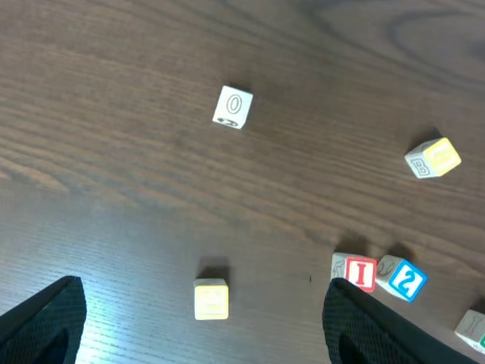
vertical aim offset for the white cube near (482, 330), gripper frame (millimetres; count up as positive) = -204
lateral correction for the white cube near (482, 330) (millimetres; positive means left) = -270
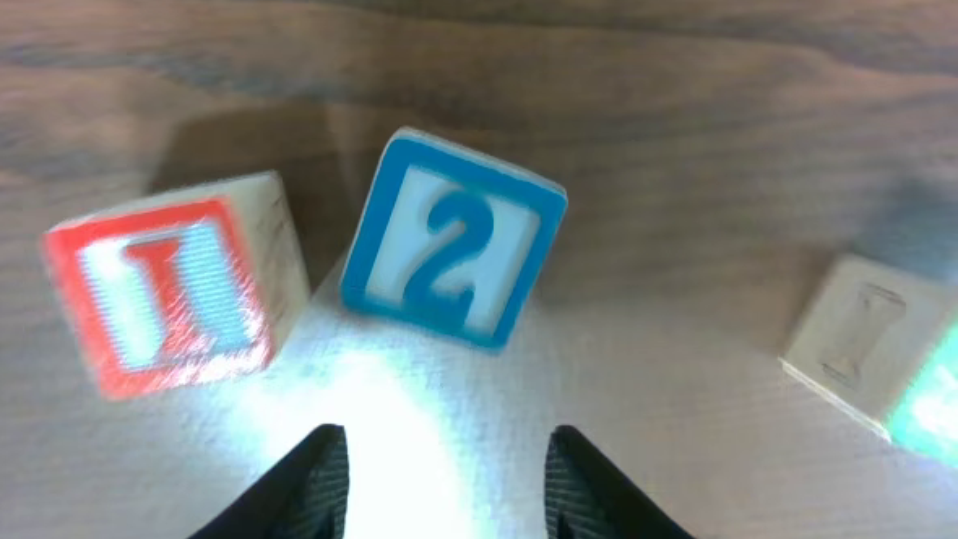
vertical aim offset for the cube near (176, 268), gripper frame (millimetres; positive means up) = +36
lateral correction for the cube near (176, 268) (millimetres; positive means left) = +41
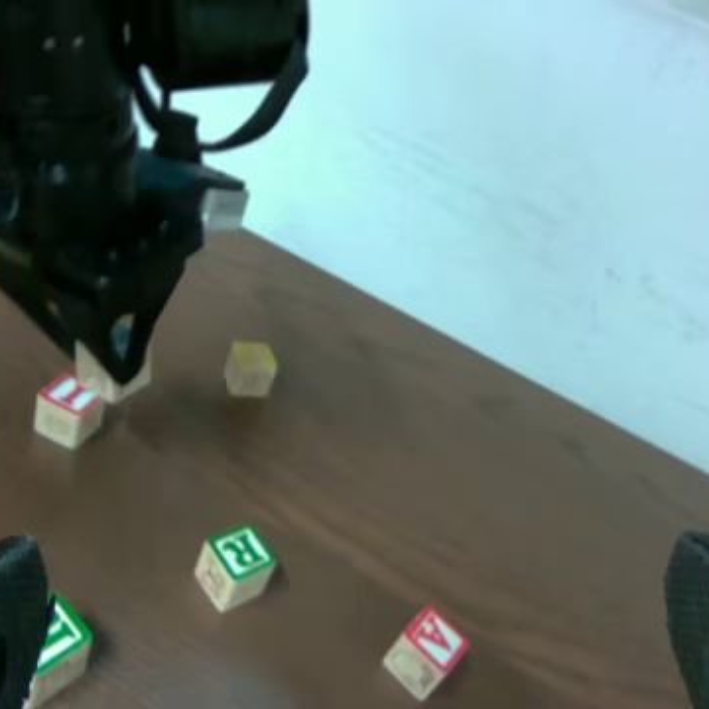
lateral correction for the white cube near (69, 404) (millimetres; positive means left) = +169
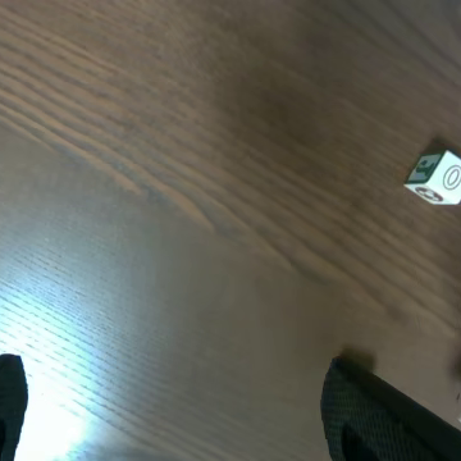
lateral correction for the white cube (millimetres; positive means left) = -204
